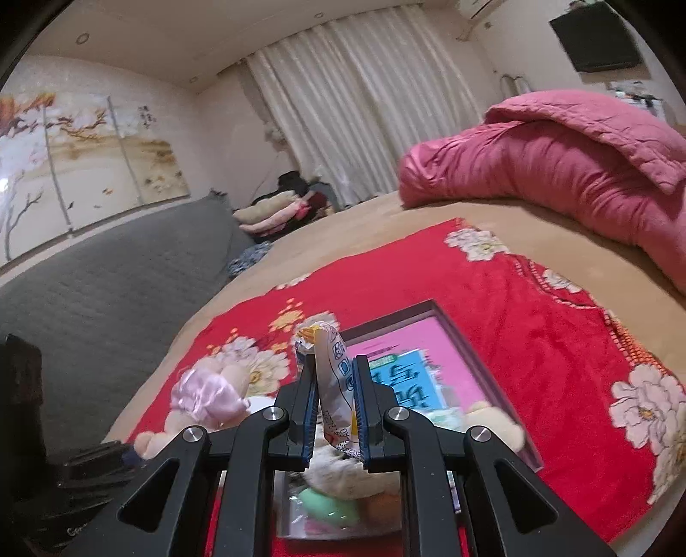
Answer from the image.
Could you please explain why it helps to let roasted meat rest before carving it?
Resting lets the juices settle back through the meat, so less is lost when it is carved.
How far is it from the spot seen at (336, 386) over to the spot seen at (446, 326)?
~0.303m
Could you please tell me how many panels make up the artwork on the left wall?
The artwork is made up of three panels.
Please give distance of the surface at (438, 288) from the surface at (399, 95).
~2.843m
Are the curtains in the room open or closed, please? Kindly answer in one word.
Closed
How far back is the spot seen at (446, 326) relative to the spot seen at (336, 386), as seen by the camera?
~0.258m
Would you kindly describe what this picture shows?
A black gripper holds a crinkled, light-coloured packet above a box of assorted items on a bed with a red floral cover, with a pink quilt and curtains in the background.
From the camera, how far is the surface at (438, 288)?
~0.476m
